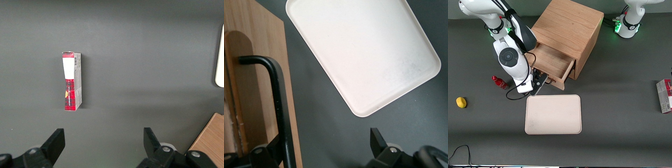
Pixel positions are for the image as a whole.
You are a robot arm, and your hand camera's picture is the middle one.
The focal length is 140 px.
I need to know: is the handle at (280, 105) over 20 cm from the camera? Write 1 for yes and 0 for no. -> 0
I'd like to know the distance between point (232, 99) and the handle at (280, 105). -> 3.9 cm
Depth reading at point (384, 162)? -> 8.0 cm
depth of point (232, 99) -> 10.9 cm
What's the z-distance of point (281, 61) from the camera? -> 21.9 cm
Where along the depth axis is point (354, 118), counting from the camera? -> 39.7 cm
